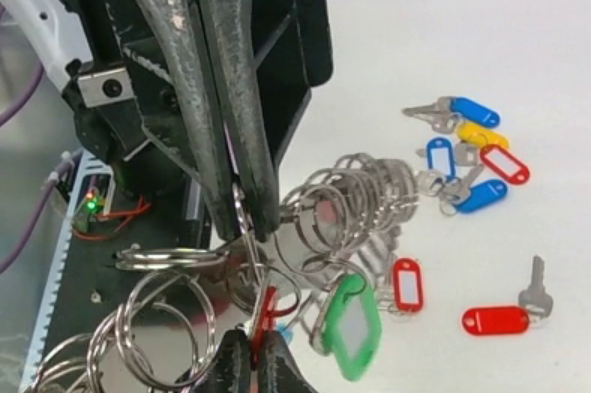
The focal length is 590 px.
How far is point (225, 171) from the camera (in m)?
0.116
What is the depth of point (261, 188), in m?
0.117
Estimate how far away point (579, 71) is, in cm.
55.0
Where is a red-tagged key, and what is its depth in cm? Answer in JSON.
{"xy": [506, 318], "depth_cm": 43.7}
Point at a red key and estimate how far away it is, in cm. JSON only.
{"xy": [405, 273], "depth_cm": 46.8}
